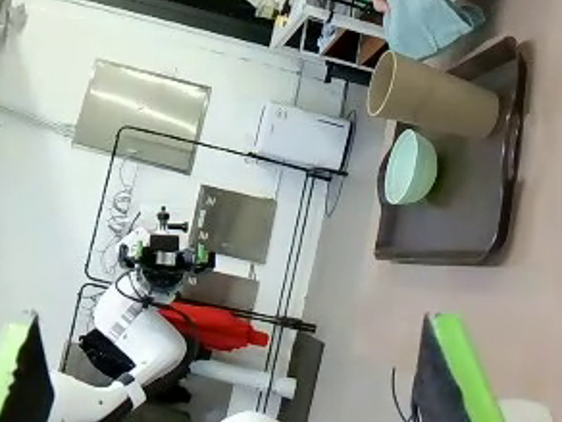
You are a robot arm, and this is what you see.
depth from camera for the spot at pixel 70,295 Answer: Around 13.4 ft.
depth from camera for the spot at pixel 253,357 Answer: Around 14.0 ft.
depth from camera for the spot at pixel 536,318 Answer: Around 2.3 ft.
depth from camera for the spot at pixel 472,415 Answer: Around 0.4 ft.
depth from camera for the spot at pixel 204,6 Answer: Around 14.3 ft.
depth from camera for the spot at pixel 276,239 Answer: Around 14.5 ft.
